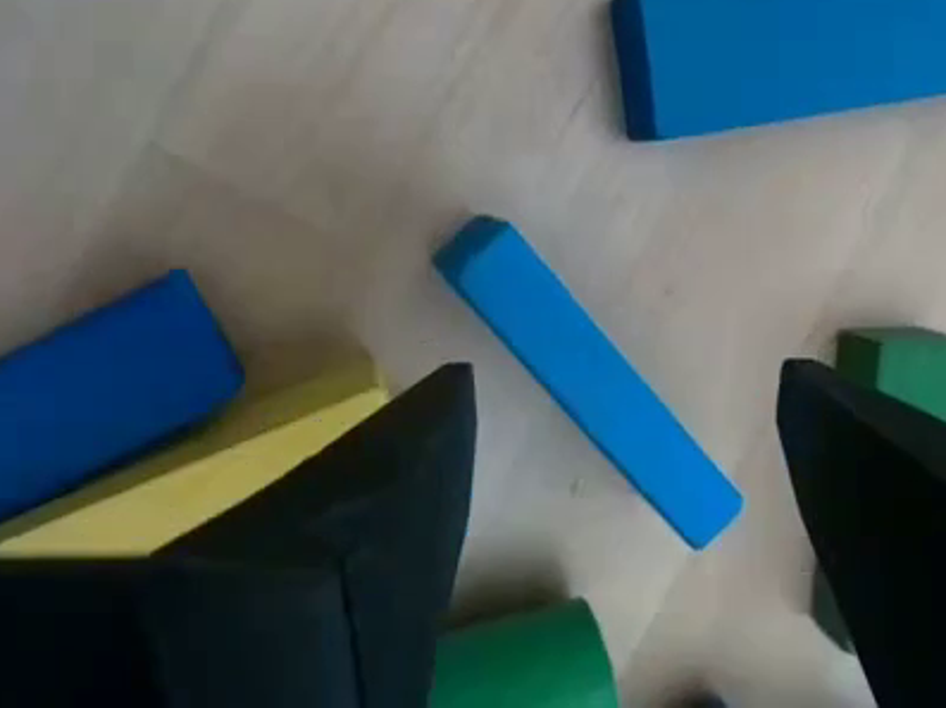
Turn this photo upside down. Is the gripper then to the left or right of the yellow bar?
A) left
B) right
A
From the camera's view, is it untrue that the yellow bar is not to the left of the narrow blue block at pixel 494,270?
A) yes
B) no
A
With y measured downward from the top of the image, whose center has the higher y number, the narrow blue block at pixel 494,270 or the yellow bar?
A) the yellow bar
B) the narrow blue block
A
